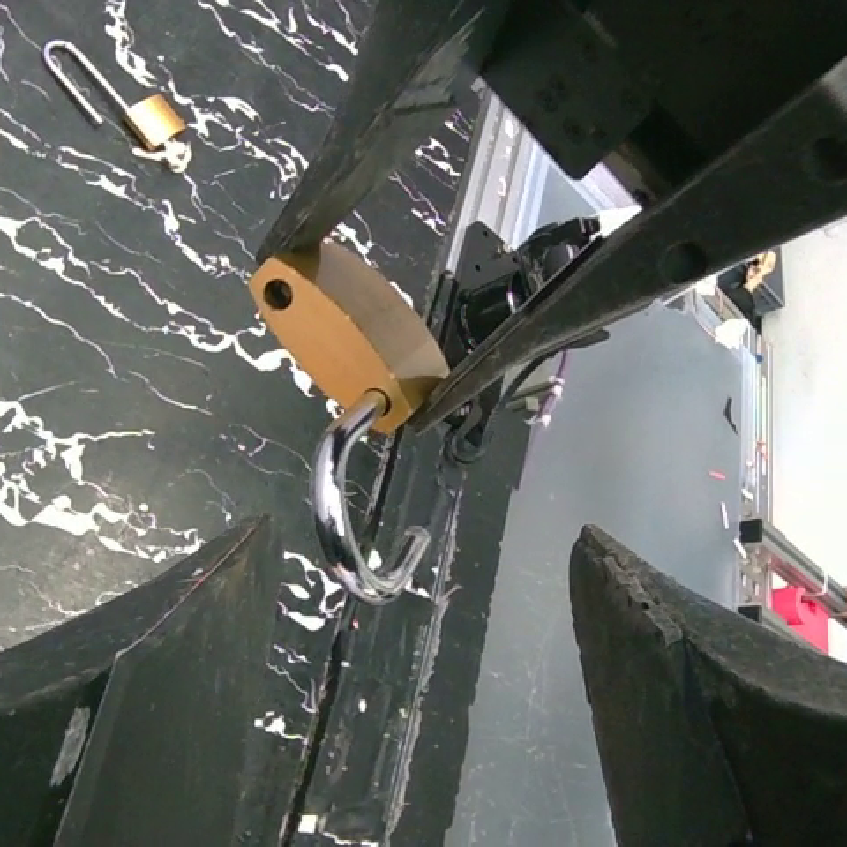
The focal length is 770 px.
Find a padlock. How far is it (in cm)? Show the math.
Position in the image: (357, 339)
Edges: (279, 256), (419, 404)
Span in the image = sqrt((419 - 279)^2 + (404 - 256)^2) = 204 px
Actual span: about 4.6 cm
Depth = focal length * actual span / span in the image = 770 * 4.6 / 204 = 17.4 cm
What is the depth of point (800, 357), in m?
2.77
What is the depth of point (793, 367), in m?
2.77
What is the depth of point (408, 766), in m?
0.50
